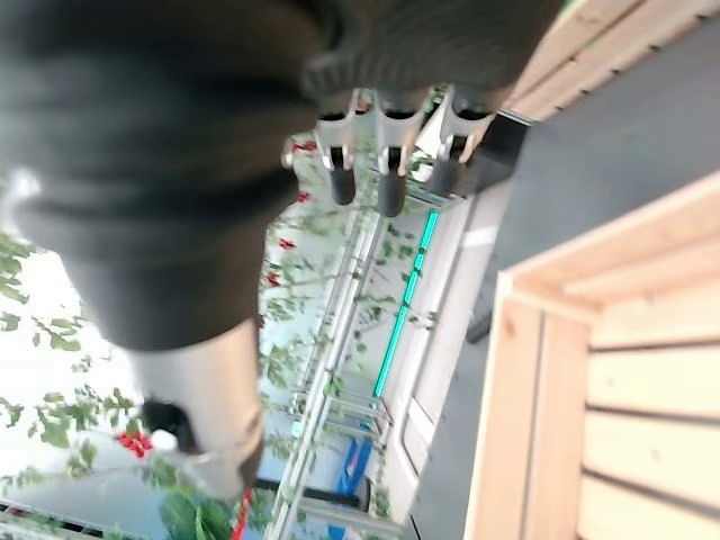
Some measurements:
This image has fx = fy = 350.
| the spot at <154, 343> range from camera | 2.7 inches |
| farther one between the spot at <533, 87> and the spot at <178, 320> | the spot at <533, 87> |
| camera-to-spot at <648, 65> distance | 18.1 inches |
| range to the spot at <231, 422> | 3.4 inches |
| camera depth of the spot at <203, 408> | 3.2 inches |
